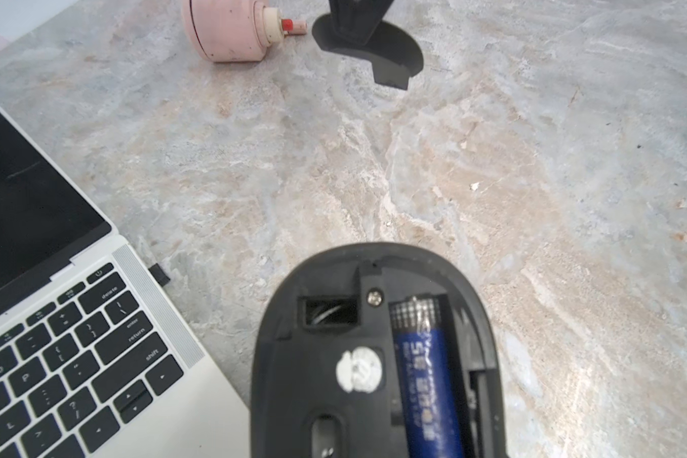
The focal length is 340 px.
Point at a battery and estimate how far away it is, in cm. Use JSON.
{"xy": [431, 421], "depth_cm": 7.3}
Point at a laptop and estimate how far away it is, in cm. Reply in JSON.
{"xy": [77, 450], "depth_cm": 17.7}
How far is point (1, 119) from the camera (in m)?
0.192
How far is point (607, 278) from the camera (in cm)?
22.5
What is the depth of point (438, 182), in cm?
26.9
